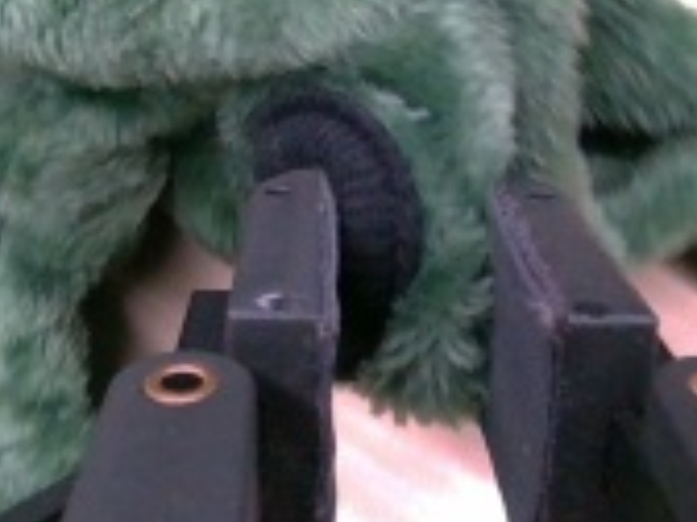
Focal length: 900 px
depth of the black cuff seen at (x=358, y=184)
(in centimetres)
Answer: The photo places the black cuff seen at (x=358, y=184) at a depth of 11.3 centimeters.
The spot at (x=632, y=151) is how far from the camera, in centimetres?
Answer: The estimated depth of the spot at (x=632, y=151) from the camera is 16.8 centimeters.
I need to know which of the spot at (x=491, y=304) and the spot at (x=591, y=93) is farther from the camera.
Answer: Between the spot at (x=491, y=304) and the spot at (x=591, y=93), the object deeper in the scene is the spot at (x=591, y=93).
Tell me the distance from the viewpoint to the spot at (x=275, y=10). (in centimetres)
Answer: The depth at the spot at (x=275, y=10) is 10.8 centimeters.
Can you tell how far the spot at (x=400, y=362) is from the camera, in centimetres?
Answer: The distance from the camera to the spot at (x=400, y=362) is 11.2 centimeters.
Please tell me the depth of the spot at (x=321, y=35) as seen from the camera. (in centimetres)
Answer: The depth at the spot at (x=321, y=35) is 11.0 centimeters.
